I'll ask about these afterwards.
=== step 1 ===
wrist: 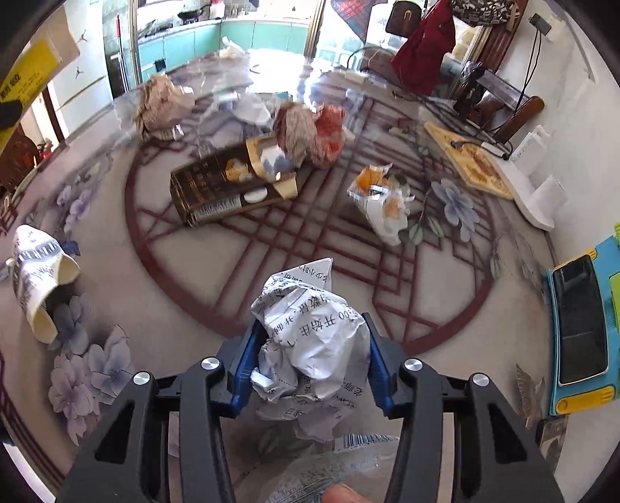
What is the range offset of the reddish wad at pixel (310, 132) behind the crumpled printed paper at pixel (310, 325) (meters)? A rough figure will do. about 0.07 metres
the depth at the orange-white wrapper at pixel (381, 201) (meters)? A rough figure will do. about 0.15 metres
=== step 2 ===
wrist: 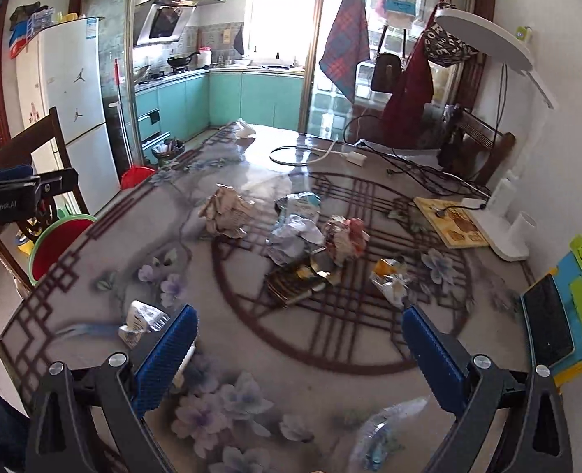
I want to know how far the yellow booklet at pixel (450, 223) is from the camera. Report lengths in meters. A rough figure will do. about 0.45 metres
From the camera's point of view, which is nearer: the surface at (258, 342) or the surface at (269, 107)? the surface at (258, 342)
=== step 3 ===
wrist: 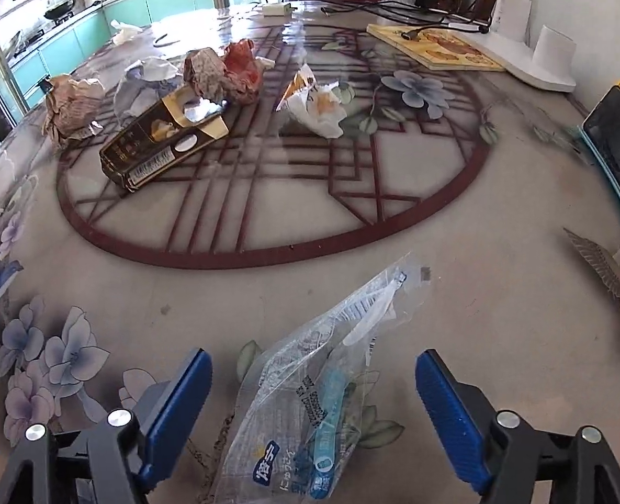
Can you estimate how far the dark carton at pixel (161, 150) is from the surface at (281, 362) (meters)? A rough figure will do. about 0.17 metres
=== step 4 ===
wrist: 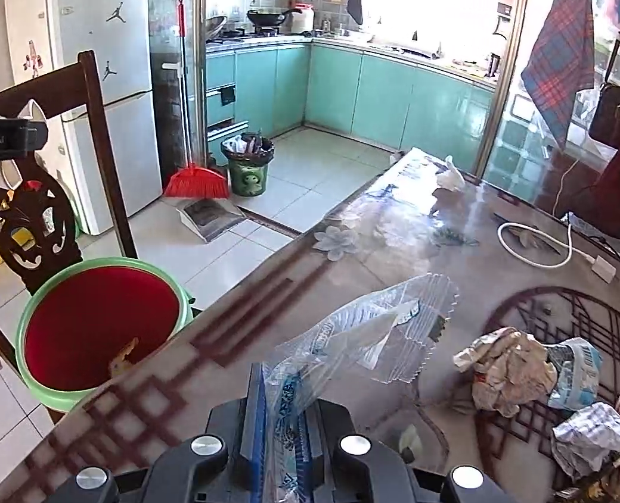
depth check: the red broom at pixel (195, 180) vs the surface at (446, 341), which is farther the red broom at pixel (195, 180)
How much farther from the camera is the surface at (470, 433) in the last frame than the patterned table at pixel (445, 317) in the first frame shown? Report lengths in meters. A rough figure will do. 0.10 metres
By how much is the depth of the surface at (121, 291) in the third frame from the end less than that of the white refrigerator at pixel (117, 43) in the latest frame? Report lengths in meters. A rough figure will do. 0.93 metres
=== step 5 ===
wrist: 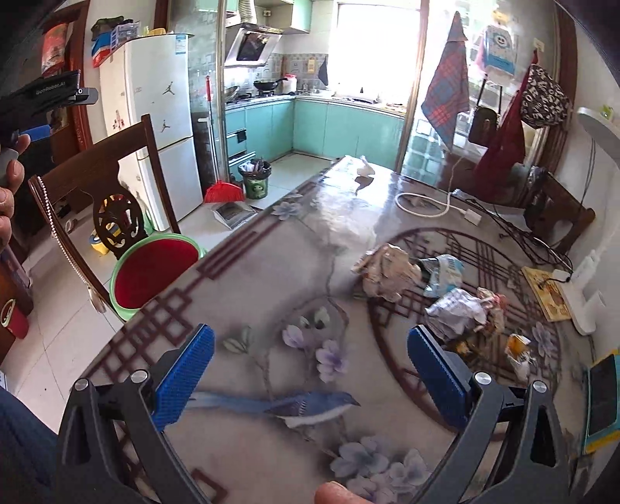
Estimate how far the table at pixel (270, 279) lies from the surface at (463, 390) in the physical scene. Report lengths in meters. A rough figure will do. about 0.29 metres
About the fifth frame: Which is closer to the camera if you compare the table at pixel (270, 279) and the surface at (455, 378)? the surface at (455, 378)
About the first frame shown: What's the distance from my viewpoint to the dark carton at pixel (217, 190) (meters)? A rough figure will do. about 0.16 metres
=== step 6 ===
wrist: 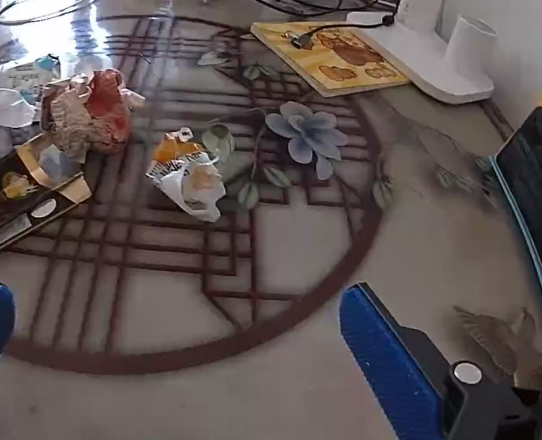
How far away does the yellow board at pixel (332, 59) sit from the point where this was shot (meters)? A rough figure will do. about 0.42 metres
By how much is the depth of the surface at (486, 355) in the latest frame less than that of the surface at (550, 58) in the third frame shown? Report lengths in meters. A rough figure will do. 0.07 metres
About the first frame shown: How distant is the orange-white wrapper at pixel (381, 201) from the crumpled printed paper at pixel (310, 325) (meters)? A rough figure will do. about 0.10 metres
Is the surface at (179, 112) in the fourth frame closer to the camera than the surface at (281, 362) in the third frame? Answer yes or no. no
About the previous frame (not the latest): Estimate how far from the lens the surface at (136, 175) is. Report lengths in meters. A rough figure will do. about 1.26 metres
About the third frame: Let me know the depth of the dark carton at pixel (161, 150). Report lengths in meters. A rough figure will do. about 0.20 metres
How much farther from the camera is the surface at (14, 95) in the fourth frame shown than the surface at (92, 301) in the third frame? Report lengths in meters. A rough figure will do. 0.25 metres
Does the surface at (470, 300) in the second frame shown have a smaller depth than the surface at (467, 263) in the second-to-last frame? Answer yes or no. yes
